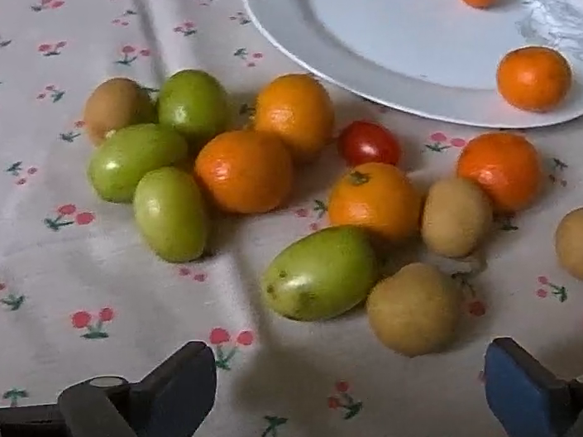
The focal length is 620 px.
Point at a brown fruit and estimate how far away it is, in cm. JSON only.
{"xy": [412, 309], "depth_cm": 17.6}
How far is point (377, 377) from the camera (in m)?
0.180
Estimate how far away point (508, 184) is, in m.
0.220
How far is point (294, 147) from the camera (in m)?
0.220
